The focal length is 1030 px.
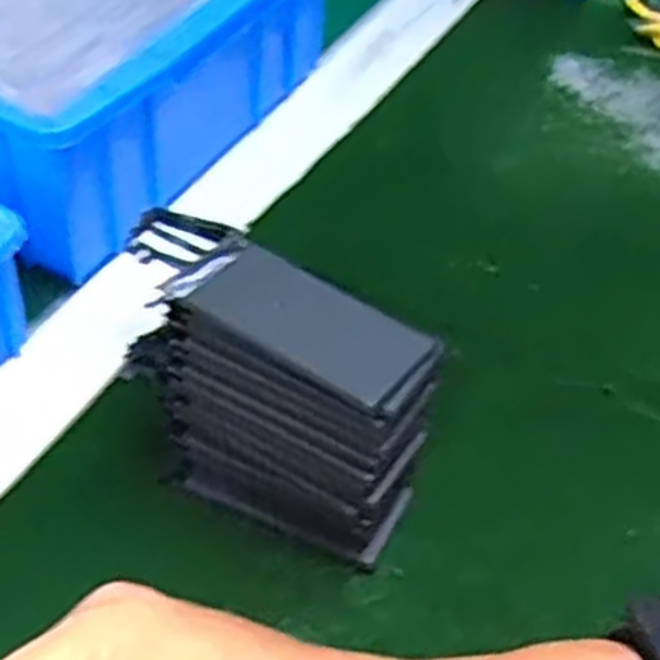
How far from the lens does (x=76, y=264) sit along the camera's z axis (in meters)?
0.413

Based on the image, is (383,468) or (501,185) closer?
(383,468)

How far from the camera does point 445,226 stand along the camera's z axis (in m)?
0.464

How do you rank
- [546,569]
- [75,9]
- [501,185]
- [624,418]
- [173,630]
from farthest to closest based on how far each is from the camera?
1. [501,185]
2. [75,9]
3. [624,418]
4. [546,569]
5. [173,630]

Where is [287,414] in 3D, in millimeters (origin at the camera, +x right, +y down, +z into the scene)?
(-13, 27, 318)

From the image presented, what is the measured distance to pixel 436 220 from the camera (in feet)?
1.531

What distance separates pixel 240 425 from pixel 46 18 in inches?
7.88

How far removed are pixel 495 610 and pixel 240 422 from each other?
0.103m

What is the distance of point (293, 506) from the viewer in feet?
1.093

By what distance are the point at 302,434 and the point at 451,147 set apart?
241 millimetres

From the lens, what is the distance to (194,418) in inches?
13.54

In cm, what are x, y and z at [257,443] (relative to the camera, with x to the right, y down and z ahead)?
(-2.4, 3.7, 33.2)

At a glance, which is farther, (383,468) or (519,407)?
(519,407)

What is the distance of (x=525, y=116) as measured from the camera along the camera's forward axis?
0.530 metres

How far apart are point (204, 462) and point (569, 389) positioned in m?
0.141

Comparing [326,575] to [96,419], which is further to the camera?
[96,419]

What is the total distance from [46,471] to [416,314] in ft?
0.525

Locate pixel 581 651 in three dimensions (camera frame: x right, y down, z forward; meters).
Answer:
(0.062, 0.080, 0.250)

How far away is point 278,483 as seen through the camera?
33.3cm

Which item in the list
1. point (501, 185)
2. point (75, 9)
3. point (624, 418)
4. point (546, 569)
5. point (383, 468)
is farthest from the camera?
point (501, 185)

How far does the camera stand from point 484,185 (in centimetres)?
49.3

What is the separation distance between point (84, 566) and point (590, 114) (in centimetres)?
33.4

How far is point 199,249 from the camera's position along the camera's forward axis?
35.7 centimetres
